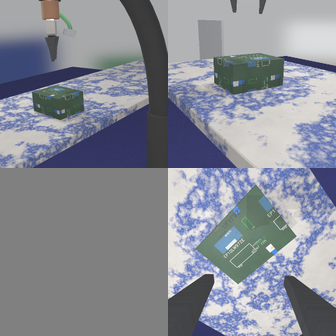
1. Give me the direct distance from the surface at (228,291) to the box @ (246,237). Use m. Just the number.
0.210
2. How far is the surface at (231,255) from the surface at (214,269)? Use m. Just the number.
0.121
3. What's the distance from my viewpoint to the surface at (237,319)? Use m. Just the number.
0.376
